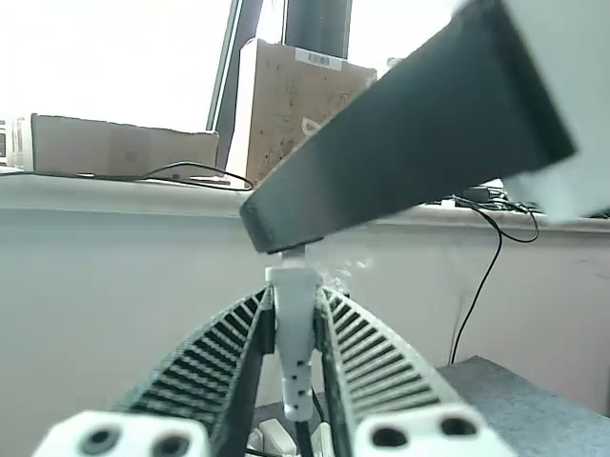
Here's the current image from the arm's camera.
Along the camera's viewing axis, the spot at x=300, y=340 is 5.1 in out.
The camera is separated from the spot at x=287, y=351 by 5.1 in.
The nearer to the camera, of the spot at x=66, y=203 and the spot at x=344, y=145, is the spot at x=344, y=145.
